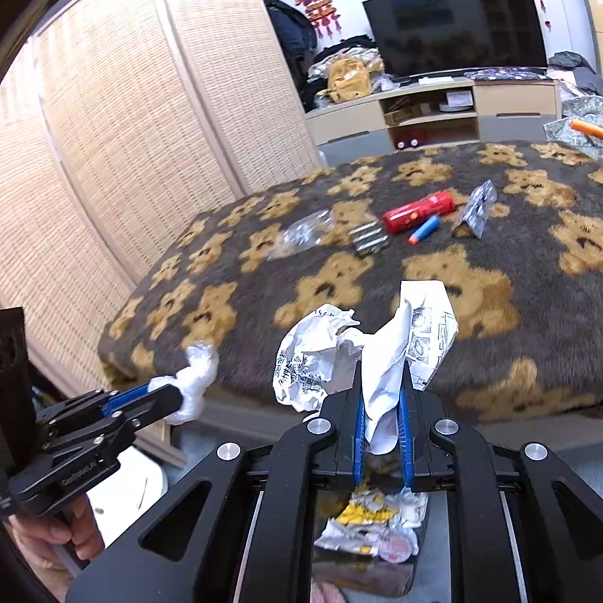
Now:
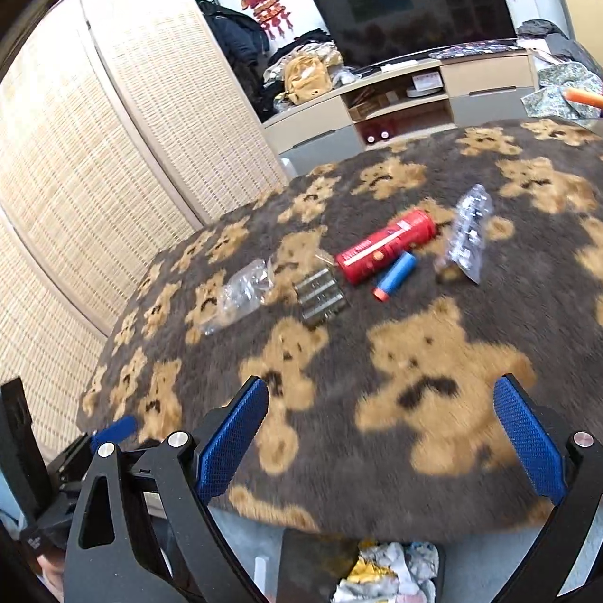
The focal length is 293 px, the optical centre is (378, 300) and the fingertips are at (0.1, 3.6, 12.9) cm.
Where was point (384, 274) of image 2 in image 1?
[416, 229]
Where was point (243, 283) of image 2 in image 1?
[302, 229]
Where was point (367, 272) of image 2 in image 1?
[405, 226]
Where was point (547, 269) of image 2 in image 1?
[528, 236]
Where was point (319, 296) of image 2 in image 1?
[368, 238]
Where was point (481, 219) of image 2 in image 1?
[486, 202]
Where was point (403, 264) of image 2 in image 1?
[430, 224]
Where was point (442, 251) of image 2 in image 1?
[457, 219]
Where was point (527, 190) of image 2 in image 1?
[524, 190]
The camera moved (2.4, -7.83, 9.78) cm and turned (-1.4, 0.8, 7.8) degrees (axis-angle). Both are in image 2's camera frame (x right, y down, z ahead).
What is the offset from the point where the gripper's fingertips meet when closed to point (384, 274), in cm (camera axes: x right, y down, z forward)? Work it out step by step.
Same point in image 1: (416, 229)
Lens distortion: small
With the camera's turn undone = (416, 229) rotated by (1.4, -0.8, -7.8) degrees = (402, 217)
Disparity in y = 217 - 274 = -57 px
Pixels from centre = 217 - 300 = -83 px
Depth = (focal length × move down - pixels from centre × move ahead) / disparity = (293 × (-7.83) - (-83) × 9.78) / (-57) = (-2294.19 - (-811.74)) / (-57) = -1482.45 / (-57) = 26.0 cm
Right of the camera = (x - centre x) × depth / focal length = (384 - 378) × 26.0 / 293 = 0.5 cm
Down from the camera = (y - centre y) × depth / focal length = (274 - 300) × 26.0 / 293 = -2.3 cm
From the fingertips = (right, down, depth) - fingertips = (0.5, -2.3, 26.0) - (0.1, 3.6, 12.9) = (0.4, -5.9, 13.1) cm
Would the fingertips close on that exact spot? no
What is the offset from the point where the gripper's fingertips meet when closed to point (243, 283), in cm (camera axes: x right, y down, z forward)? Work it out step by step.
Same point in image 1: (302, 229)
Lens distortion: small
With the camera's turn undone = (302, 229) rotated by (1.4, -0.8, -7.8) degrees = (288, 232)
Disparity in y = 232 - 283 = -51 px
Pixels from centre = 232 - 300 = -68 px
Depth = (focal length × move down - pixels from centre × move ahead) / disparity = (293 × (-7.83) - (-68) × 9.78) / (-51) = (-2294.19 - (-665.04)) / (-51) = -1629.15 / (-51) = 31.9 cm
Right of the camera ≈ -15.9 cm
Down from the camera ≈ -1.9 cm
From the fingertips = (right, down, depth) - fingertips = (-15.9, -1.9, 31.9) - (0.1, 3.6, 12.9) = (-16.0, -5.5, 19.0) cm
Would the fingertips close on that exact spot? no
